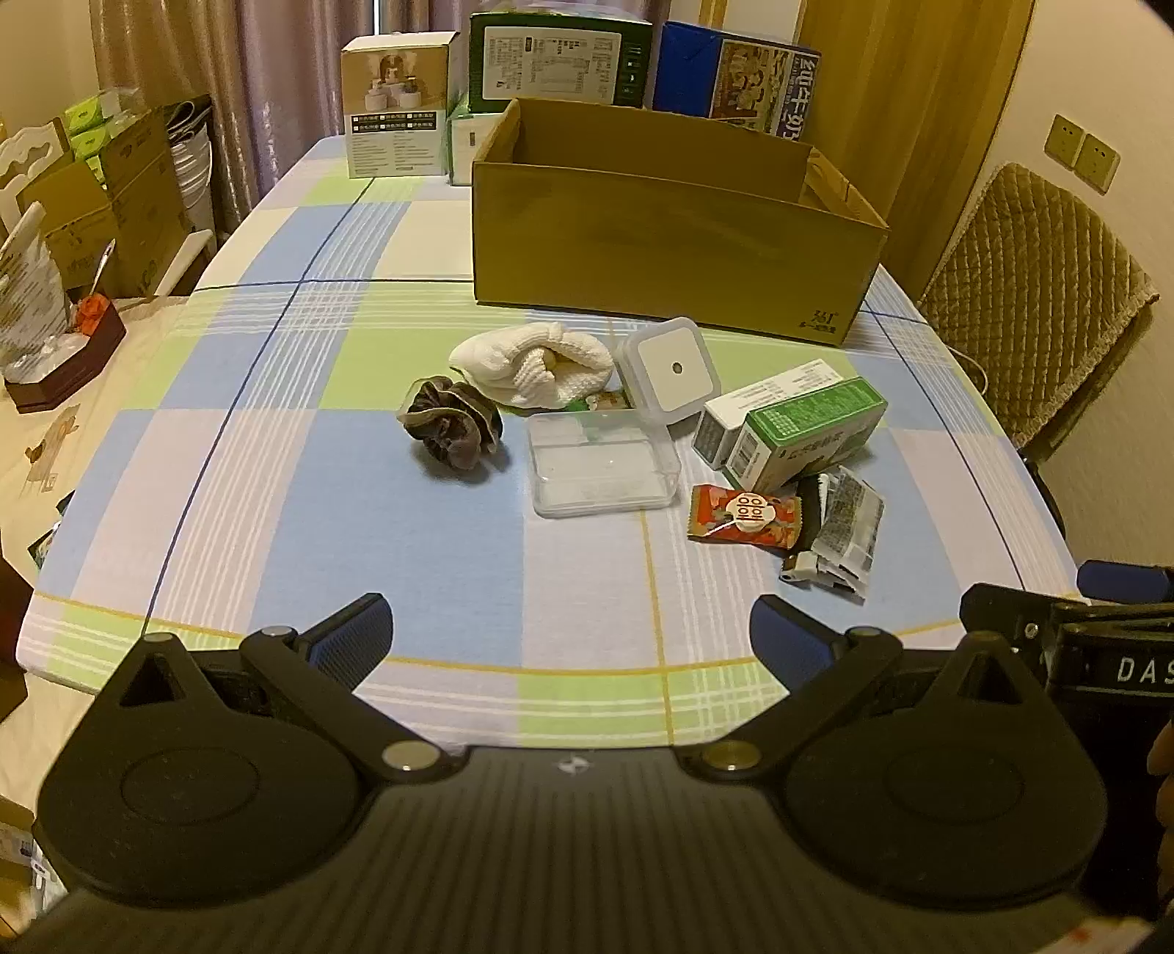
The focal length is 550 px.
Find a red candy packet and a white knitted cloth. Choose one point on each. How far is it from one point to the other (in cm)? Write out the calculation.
Red candy packet: at (727, 514), depth: about 31.2 cm
White knitted cloth: at (536, 362), depth: about 33.6 cm
Offset across the image: about 14.6 cm
Depth offset = 33.6 - 31.2 = 2.4 cm
Total distance = sqrt(offset across the image^2 + depth offset^2) = sqrt(14.6^2 + 2.4^2) = 14.8 cm
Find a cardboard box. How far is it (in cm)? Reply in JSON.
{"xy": [650, 213], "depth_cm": 36.9}
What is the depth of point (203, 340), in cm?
38.8
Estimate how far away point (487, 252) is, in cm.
40.2
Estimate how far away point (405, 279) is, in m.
0.46
